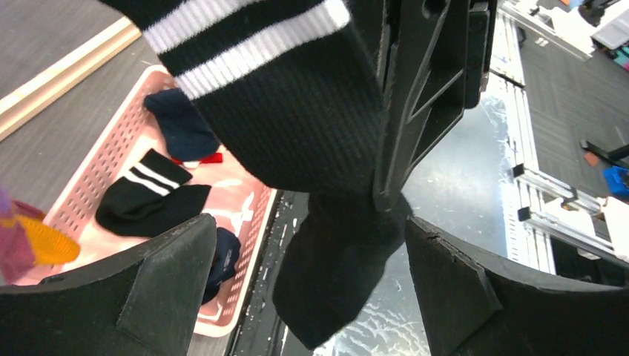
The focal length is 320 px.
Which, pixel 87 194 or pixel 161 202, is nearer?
pixel 87 194

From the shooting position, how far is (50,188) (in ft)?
1.28

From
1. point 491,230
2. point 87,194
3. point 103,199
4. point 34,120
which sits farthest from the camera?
point 491,230

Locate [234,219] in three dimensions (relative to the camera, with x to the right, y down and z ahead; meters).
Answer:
(-0.113, 0.056, 0.454)

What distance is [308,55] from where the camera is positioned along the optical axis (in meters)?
0.10

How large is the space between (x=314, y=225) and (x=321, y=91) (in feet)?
0.24

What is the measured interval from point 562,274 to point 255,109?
903mm

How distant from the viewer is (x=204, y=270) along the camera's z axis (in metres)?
0.13

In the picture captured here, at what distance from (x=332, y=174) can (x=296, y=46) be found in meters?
0.05

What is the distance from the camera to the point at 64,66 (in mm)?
417

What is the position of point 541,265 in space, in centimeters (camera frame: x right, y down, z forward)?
(46.8, 17.7, 65.4)

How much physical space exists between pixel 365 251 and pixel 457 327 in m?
0.06

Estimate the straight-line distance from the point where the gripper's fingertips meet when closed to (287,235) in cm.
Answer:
33.9

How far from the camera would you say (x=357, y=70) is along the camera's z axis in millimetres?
101

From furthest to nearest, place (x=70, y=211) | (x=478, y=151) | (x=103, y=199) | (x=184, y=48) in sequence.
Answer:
(x=478, y=151)
(x=103, y=199)
(x=70, y=211)
(x=184, y=48)

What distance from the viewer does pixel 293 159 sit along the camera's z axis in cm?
11.6

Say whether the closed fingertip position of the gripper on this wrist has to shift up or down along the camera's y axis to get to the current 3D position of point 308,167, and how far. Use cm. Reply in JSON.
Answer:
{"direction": "up", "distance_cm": 2.2}

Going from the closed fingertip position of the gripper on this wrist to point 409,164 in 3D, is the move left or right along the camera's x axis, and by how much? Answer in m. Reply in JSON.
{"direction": "right", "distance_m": 0.045}

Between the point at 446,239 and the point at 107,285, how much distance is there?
3.82 inches

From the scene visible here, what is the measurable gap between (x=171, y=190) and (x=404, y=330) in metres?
0.39

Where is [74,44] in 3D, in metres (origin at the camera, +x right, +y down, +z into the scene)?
(-0.364, -0.205, 0.481)

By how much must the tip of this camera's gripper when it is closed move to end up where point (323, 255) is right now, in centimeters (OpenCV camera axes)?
(0.7, 1.9, 0.7)

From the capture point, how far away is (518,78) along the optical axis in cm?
94.6

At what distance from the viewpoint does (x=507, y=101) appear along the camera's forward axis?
34.32 inches

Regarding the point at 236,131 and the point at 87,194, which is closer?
the point at 236,131

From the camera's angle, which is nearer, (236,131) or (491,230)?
(236,131)

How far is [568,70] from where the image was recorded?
3.28 m
